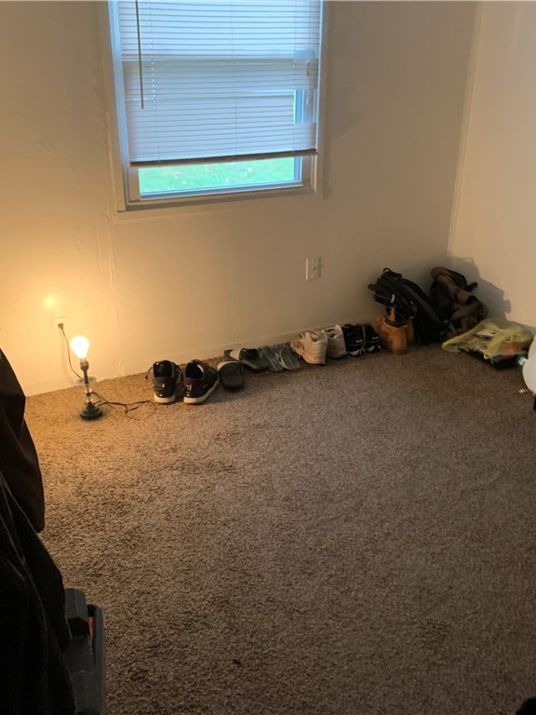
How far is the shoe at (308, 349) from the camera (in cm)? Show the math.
Opposite edges: (290, 346), (327, 346)
Real size across the line of sight: about 18.5 cm
Size in pixels = 327 - 290 = 37 px
Focal length: about 720 px
Distance from the camera = focal length * real size / size in pixels = 720 * 18.5 / 37 = 360.0 cm
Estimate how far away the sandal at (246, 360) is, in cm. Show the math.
Opposite edges: (223, 353), (268, 370)
Real size across the line of sight: about 23.4 cm
Size in pixels = sqrt((268 - 223)^2 + (370 - 353)^2) = 48 px
Distance from the camera = focal length * real size / size in pixels = 720 * 23.4 / 48 = 351.0 cm
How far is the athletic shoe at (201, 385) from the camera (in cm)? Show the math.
Opposite edges: (198, 359), (198, 404)
Real size across the line of sight: about 19.9 cm
Size in pixels = 404 - 359 = 45 px
Distance from the camera = focal length * real size / size in pixels = 720 * 19.9 / 45 = 318.4 cm
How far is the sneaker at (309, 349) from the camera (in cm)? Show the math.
Opposite edges: (290, 345), (327, 345)
Real size across the line of sight: about 18.4 cm
Size in pixels = 327 - 290 = 37 px
Distance from the camera = focal length * real size / size in pixels = 720 * 18.4 / 37 = 358.1 cm
